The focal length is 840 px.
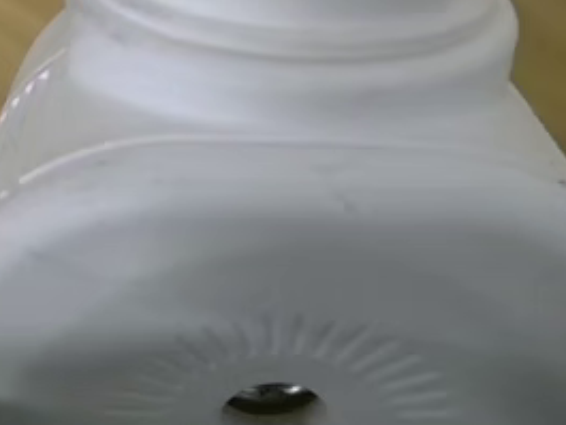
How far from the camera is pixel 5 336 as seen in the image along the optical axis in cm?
6.0

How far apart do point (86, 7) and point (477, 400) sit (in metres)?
0.043

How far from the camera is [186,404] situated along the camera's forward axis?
6.7 centimetres

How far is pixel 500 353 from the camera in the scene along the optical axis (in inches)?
2.62

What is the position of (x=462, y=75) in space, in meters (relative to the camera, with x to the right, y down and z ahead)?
(0.013, -0.010, 0.064)

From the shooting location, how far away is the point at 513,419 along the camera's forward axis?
0.231ft

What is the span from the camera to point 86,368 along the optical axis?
6.2cm

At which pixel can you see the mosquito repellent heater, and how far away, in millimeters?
[291, 329], 64 millimeters

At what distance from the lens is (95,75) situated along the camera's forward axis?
0.214ft

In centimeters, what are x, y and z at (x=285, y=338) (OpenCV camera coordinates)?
(0.0, 0.9, 6.4)

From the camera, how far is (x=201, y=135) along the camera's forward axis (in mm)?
61

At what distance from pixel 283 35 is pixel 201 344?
0.023 meters

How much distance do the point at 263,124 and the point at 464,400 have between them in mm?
27

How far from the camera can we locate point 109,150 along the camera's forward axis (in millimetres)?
60
